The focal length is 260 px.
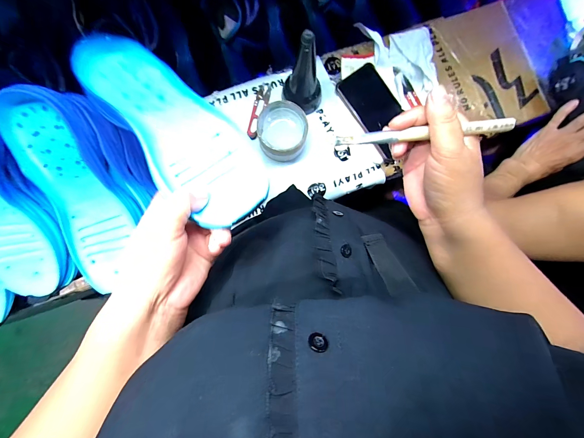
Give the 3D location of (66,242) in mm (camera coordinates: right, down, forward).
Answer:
(-310, 32, 351)

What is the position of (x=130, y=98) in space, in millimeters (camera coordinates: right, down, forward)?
(-173, -130, 275)

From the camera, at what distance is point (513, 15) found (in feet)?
1.712

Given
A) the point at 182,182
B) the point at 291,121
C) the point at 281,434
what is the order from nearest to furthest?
the point at 281,434 → the point at 182,182 → the point at 291,121

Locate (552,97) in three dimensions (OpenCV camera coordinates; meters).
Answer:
(0.496, -0.230, 0.487)

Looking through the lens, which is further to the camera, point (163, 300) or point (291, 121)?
point (291, 121)

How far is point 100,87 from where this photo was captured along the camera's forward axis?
0.880 feet

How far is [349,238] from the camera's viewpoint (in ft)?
0.848

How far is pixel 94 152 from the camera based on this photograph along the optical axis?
1.069 feet

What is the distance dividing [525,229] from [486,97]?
28.6cm

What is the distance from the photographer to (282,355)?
147 millimetres

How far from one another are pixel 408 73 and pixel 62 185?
0.582m

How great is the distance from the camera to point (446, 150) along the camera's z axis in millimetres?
213

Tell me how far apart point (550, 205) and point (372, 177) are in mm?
239

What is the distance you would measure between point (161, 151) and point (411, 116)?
0.239 metres

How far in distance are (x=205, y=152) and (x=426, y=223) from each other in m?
0.240

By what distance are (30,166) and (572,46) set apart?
3.004 feet

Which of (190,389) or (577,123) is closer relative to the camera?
(190,389)

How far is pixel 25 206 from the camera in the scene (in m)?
0.322

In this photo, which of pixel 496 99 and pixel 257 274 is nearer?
pixel 257 274

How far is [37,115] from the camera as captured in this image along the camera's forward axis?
0.305 meters

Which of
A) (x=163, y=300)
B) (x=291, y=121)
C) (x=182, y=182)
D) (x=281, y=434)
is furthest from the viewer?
(x=291, y=121)

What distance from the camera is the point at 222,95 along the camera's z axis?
45.1 centimetres
